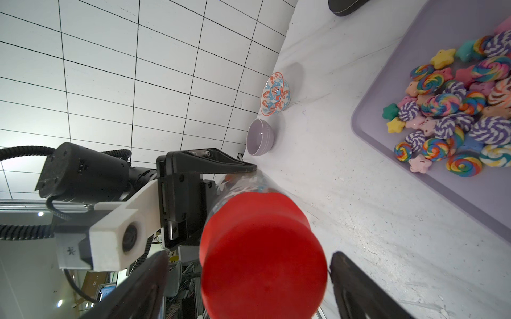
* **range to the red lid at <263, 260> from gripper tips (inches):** 0.7
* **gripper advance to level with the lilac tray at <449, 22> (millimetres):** 232
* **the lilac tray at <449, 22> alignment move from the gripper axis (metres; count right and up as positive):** 0.270, 0.134
